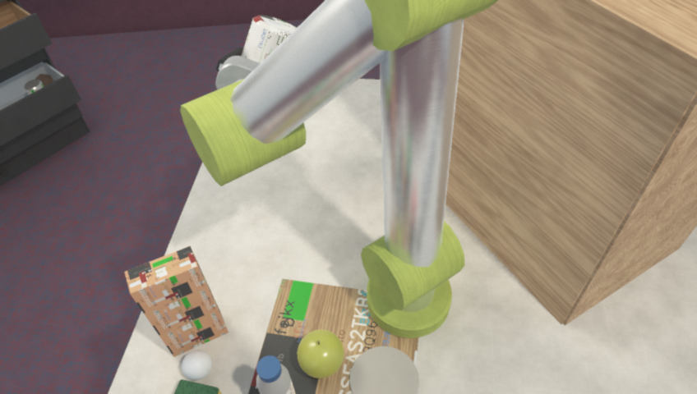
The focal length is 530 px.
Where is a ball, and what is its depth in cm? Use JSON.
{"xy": [196, 364], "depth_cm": 76.3}
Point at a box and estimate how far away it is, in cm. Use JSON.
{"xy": [177, 300], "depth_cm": 72.1}
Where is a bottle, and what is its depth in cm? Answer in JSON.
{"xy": [273, 377], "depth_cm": 65.7}
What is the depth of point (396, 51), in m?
0.48
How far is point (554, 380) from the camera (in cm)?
77.0
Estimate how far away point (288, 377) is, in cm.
69.4
